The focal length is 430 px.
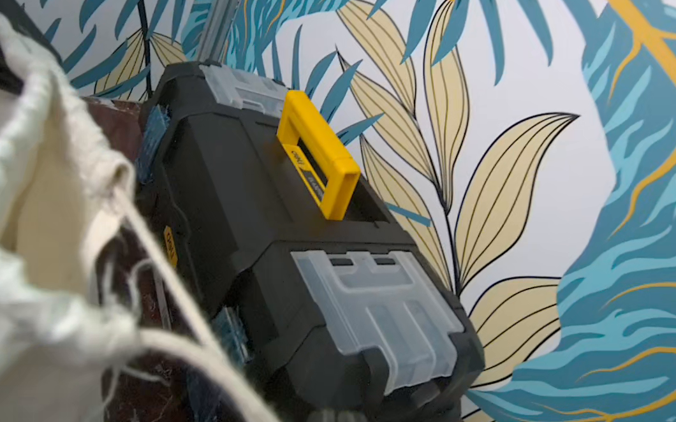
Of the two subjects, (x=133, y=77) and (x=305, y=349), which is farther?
(x=133, y=77)

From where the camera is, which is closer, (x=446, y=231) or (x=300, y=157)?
(x=300, y=157)

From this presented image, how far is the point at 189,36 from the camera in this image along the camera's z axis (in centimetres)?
77.9

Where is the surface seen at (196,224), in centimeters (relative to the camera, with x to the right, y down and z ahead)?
(-12.2, 1.0, 36.8)

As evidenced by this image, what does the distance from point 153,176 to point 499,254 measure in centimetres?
39.6

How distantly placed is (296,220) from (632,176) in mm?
337

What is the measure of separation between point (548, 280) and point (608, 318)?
0.064m

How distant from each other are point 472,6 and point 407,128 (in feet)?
0.520

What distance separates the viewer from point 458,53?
0.521 m

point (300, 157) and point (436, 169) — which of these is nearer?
point (300, 157)

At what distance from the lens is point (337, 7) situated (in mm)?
628

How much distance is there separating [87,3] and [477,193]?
62.3 cm

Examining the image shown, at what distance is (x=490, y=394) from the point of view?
53.4cm

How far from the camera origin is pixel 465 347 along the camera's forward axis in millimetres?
327

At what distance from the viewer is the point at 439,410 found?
0.350 meters

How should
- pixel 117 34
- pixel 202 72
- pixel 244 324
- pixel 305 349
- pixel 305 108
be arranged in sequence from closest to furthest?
1. pixel 305 349
2. pixel 244 324
3. pixel 305 108
4. pixel 202 72
5. pixel 117 34

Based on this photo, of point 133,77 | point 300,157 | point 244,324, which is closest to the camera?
point 244,324

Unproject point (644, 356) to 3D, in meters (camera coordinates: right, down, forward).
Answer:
(0.303, 0.133, 0.435)

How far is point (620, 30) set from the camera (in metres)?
0.420

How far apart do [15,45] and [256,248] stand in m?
0.201

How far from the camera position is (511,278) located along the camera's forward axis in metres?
0.506

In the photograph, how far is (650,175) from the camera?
41.8cm

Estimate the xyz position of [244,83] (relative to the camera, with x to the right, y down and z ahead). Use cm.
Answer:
(-10.8, -13.9, 49.1)
